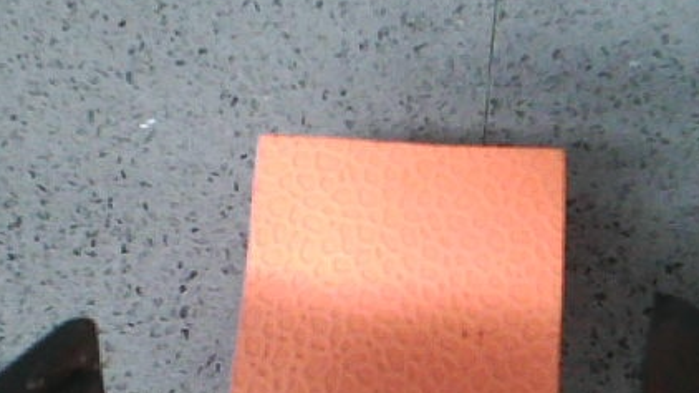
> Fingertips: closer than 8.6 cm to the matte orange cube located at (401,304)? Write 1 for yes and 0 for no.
1
